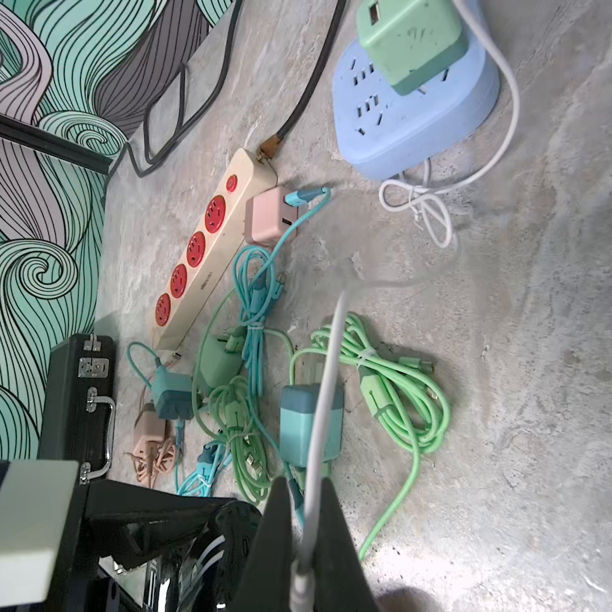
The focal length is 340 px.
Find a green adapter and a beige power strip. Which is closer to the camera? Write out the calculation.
Green adapter: at (410, 32), depth ≈ 17.6 cm
Beige power strip: at (213, 245), depth ≈ 35.2 cm
Comparison: 17.6 < 35.2
Answer: green adapter
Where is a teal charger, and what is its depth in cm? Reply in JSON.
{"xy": [298, 402], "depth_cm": 22.7}
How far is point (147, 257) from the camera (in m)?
0.545
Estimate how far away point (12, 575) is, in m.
0.107
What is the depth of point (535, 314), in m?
0.177
